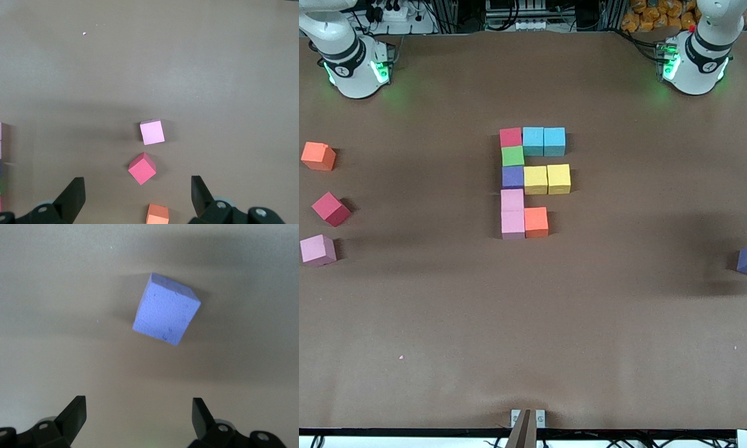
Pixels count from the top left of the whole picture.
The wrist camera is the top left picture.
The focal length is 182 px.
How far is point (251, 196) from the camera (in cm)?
58.4
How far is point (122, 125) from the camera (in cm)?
57.1
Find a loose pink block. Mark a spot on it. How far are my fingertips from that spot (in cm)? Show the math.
Where the fingertips would meet: at (138, 178), depth ≈ 16.4 cm
Loose pink block: at (152, 132), depth ≈ 51.3 cm
Forward = object depth − fingertip depth = 51.3 − 16.4 = 34.9 cm
Right of the fingertips ≈ 1.5 cm
Down from the fingertips ≈ -0.4 cm
Total distance = √(forward² + right² + down²) = √(34.9² + 1.5² + (-0.4)²) = 34.9 cm
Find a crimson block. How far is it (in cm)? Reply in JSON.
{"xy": [142, 168], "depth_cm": 52.3}
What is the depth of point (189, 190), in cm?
58.8
